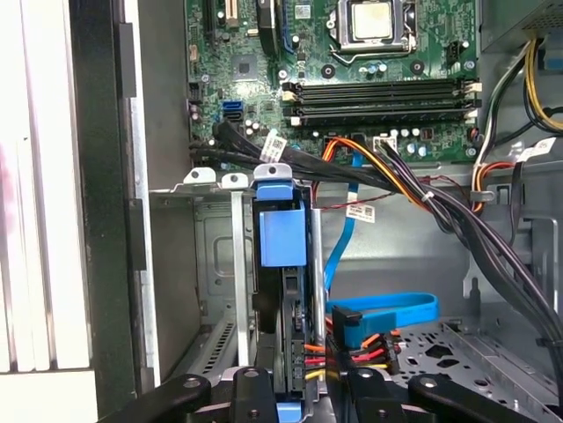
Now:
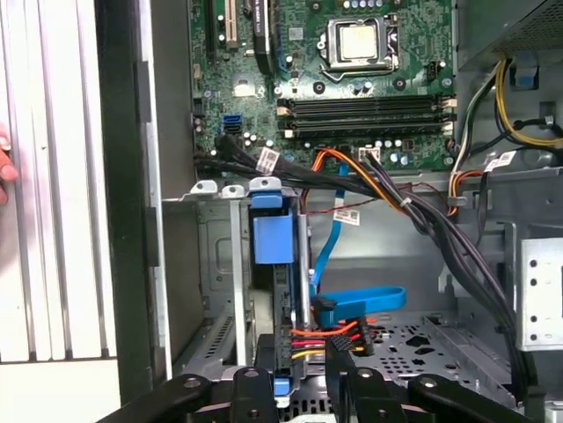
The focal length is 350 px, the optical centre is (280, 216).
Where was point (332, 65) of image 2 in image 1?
[343, 46]
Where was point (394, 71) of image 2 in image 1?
[411, 53]
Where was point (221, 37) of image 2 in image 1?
[220, 14]
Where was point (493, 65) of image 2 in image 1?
[520, 47]
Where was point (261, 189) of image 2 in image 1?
[268, 178]
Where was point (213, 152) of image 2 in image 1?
[211, 142]
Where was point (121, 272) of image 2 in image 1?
[100, 277]
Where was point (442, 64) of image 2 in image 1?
[466, 44]
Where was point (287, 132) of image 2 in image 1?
[293, 119]
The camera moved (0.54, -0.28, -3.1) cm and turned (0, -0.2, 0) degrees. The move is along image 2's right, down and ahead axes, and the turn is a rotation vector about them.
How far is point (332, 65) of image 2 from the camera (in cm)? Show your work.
In image 1: (343, 46)
Lens distortion: small
Corrected for the turn = (343, 46) rotated by (0, 0.2, 0) degrees = (344, 46)
Disparity in y = 46 - 65 = -19 px
Pixels from centre = 46 - 216 = -170 px
Depth = (focal length * move down - pixels from centre * move ahead) / disparity = (350 * (-0.28) - (-170) * (-3.1)) / (-19) = (-98 - 527) / (-19) = -625 / (-19) = 32.9 cm
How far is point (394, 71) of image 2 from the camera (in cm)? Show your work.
In image 1: (411, 53)
Lens distortion: small
Corrected for the turn = (411, 53) rotated by (0, 0.2, 0) degrees = (412, 53)
Disparity in x = 412 - 394 = 18 px
Pixels from centre = 412 - 280 = 132 px
Depth = (focal length * move right - pixels from centre * move ahead) / disparity = (350 * 0.54 - 132 * (-3.1)) / 18 = (189 - (-409.2)) / 18 = 598.2 / 18 = 33.2 cm
